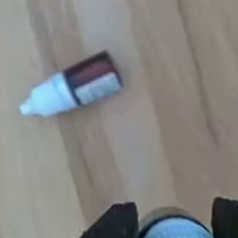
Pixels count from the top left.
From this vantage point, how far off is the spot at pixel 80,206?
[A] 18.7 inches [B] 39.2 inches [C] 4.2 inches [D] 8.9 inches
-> D
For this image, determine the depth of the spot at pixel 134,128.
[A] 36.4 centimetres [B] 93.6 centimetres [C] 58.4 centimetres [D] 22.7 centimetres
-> D
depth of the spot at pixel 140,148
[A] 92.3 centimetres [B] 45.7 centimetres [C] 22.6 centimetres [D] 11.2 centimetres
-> C
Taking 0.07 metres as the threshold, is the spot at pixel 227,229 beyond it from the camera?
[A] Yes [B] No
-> A
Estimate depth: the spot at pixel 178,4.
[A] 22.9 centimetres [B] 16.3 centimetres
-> A
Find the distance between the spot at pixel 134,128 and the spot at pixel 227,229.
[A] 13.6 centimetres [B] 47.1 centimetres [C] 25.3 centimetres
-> A
